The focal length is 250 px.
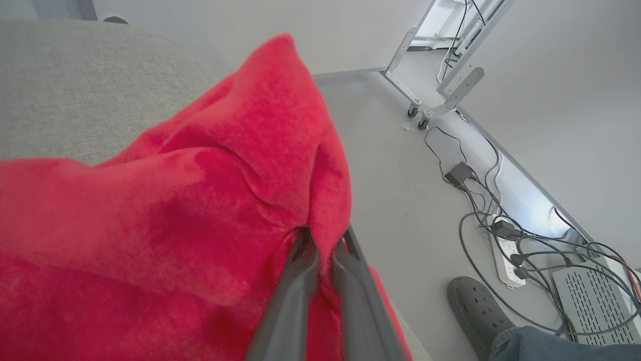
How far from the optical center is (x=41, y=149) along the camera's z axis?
159 millimetres

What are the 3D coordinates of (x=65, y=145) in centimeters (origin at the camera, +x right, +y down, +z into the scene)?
(-17.8, -2.4, 16.8)

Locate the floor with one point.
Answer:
(400, 211)

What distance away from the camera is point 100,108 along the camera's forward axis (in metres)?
0.20

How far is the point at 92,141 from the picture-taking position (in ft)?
0.58

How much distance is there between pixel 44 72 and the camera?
20.3 centimetres

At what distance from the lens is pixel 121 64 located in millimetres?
246

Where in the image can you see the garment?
(200, 200)

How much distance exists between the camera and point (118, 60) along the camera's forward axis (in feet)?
0.81

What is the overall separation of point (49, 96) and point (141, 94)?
2.56 inches

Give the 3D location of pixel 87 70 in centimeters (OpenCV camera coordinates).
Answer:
(-21.7, -10.2, 22.3)

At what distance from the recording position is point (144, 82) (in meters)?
0.24

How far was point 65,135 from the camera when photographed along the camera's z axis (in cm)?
17.2
